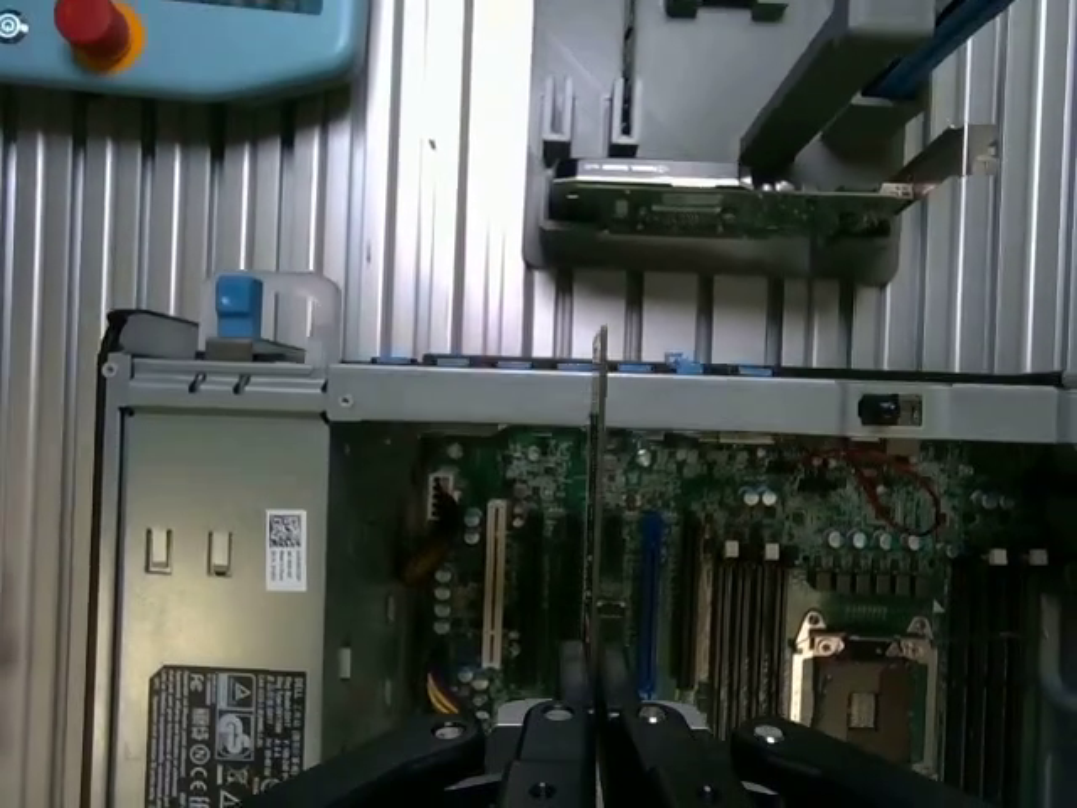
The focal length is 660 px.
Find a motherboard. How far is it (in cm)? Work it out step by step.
Position in the image: (776, 576)
Endpoints: (419, 589), (1019, 612)
Span in pixels = √((1019 − 419)² + (612 − 589)²) = 600 px
True span ≈ 31.9 cm
Depth = focal length × true span ÷ span in pixels = 660 × 31.9 ÷ 600 = 35.1 cm
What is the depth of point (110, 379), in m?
0.21
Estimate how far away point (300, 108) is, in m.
0.38
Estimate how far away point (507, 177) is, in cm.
37.4
